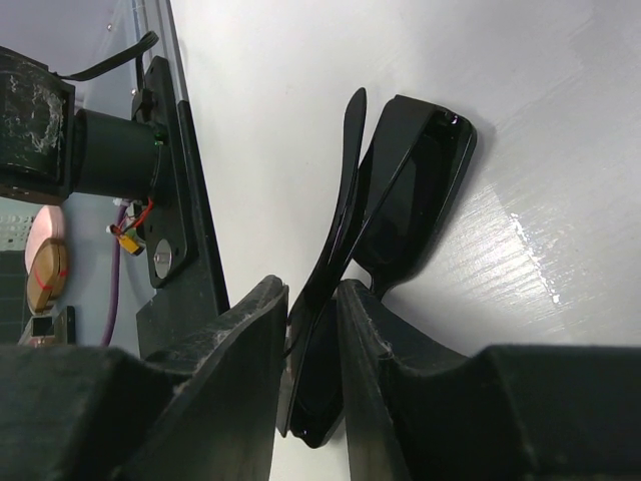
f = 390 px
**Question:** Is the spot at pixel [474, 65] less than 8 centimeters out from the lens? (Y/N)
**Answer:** N

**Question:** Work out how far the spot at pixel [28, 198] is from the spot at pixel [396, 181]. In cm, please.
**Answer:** Approx. 25.4 centimeters

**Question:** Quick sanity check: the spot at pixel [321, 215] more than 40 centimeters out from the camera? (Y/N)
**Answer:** N

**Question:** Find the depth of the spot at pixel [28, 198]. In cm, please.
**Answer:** Approx. 26.3 centimeters

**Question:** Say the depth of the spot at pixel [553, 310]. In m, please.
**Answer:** Approx. 0.113 meters

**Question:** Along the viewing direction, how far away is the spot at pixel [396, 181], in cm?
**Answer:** Approx. 14.3 centimeters

